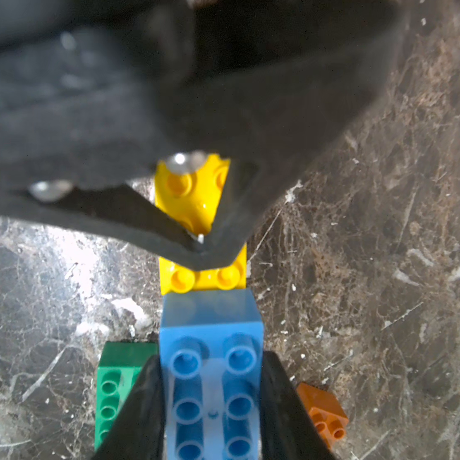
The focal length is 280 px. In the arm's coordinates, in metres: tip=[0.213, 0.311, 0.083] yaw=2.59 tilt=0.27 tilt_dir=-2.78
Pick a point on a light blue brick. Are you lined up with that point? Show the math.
Light blue brick: pixel (211, 337)
Where the gripper would land: (212, 370)
Error right in the image ~ -0.001 m
Error up in the image ~ 0.015 m
Image right, in the arm's axes = (cos(yaw), sin(yaw)) = (cos(2.59), sin(2.59)) = (-0.852, 0.524)
Image up, in the arm's axes = (-sin(yaw), cos(yaw)) = (-0.524, -0.852)
Move = error right * image right + error up * image up = -0.001 * (-0.852, 0.524) + 0.015 * (-0.524, -0.852) = (-0.007, -0.013) m
Target = tip + move = (0.213, 0.311) + (-0.007, -0.013) = (0.206, 0.298) m
Length of the move = sqrt((-0.007)**2 + (-0.013)**2) = 0.015 m
Lined up (within 0.02 m)? 0.015 < 0.02, so yes
